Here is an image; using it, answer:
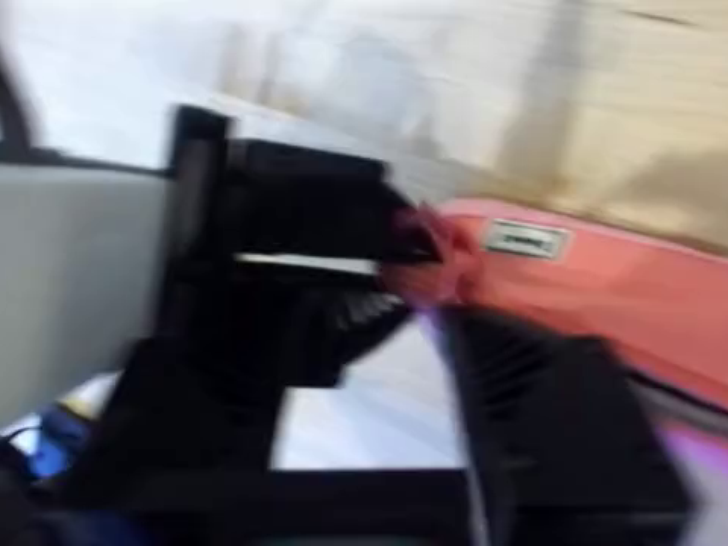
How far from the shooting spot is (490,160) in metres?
0.296

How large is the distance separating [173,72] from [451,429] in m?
0.307

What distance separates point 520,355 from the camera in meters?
0.149

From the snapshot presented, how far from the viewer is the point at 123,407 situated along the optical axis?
0.412 feet

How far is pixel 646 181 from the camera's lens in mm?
263

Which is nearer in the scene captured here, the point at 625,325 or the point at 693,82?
the point at 625,325

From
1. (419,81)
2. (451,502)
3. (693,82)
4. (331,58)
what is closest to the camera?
(451,502)

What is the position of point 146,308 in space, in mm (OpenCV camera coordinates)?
(-66, 11, 170)

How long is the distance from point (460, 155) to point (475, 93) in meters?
0.033

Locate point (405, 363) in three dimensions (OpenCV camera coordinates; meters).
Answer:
(0.025, 0.054, 0.332)

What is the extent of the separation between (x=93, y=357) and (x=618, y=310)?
0.191 metres

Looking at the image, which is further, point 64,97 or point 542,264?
point 64,97

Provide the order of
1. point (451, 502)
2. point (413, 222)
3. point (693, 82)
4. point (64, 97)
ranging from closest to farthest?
point (451, 502), point (413, 222), point (693, 82), point (64, 97)

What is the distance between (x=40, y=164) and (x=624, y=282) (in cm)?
20.7

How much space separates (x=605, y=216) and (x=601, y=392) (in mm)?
166

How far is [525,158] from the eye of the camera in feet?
0.942

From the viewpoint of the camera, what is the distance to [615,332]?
22.4 cm

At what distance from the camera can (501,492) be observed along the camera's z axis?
10.5 centimetres

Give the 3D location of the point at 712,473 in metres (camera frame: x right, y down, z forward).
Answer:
(0.165, 0.096, 0.264)

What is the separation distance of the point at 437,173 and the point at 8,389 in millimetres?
239

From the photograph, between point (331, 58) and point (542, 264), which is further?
point (331, 58)

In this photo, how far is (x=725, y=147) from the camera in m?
0.247

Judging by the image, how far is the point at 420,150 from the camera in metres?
0.313
